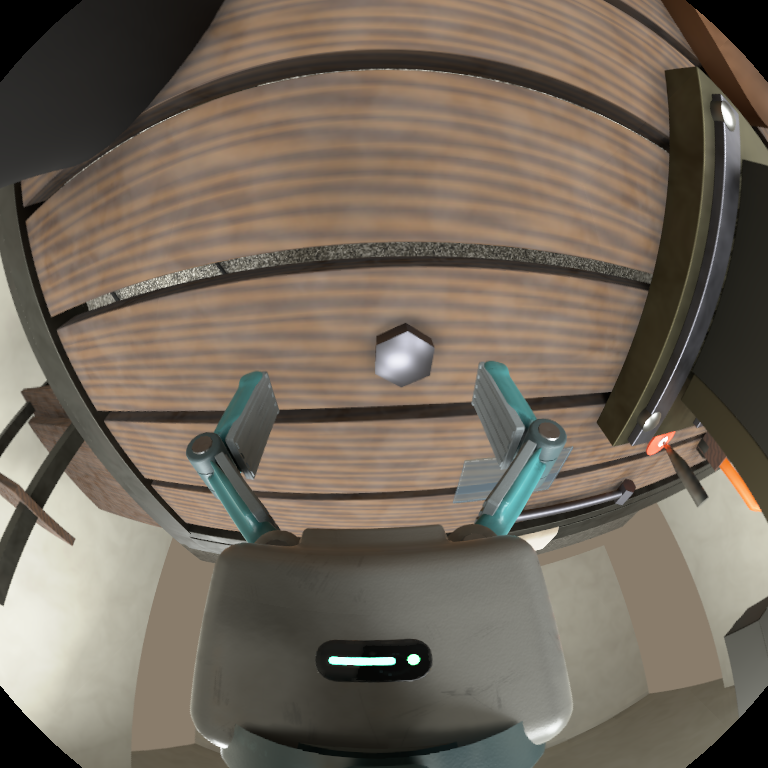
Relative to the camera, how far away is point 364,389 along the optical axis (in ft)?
0.872

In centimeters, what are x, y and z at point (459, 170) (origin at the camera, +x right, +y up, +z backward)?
(5.1, 14.5, -15.8)

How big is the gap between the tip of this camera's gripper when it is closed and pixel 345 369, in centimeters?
12.0

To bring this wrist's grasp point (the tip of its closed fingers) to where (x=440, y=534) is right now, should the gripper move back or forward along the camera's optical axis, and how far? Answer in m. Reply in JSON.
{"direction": "back", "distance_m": 0.079}

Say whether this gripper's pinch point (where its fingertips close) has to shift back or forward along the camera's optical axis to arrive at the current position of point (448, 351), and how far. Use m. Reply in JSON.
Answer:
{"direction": "forward", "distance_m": 0.108}

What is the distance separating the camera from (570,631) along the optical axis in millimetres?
2516

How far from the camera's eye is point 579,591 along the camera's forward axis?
9.811 feet

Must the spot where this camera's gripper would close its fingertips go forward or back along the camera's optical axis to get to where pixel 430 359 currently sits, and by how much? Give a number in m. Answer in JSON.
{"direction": "forward", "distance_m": 0.092}

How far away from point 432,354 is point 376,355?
44 millimetres

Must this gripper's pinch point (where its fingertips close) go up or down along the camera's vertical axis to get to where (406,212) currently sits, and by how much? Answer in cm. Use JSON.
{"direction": "up", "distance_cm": 11.8}

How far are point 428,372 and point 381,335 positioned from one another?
0.048 m

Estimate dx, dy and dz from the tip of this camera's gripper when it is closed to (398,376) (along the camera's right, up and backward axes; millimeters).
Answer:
(16, 7, -95)

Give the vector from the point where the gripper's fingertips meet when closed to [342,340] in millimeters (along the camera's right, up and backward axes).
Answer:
(-29, 36, -99)

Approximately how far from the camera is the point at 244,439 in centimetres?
10.2

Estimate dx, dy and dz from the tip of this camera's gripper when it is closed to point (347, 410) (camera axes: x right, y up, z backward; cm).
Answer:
(-3.3, -2.6, -16.7)

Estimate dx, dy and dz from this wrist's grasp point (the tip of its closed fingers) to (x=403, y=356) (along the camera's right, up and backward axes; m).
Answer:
(0.020, 0.022, -0.084)

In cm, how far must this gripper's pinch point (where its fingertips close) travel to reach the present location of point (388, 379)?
10.3

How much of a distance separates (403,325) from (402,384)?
48mm

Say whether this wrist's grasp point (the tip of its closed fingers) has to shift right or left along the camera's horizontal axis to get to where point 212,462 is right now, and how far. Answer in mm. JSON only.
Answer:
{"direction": "left", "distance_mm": 53}

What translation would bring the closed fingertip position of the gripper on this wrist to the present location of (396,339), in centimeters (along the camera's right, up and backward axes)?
(1.4, 3.4, -8.1)
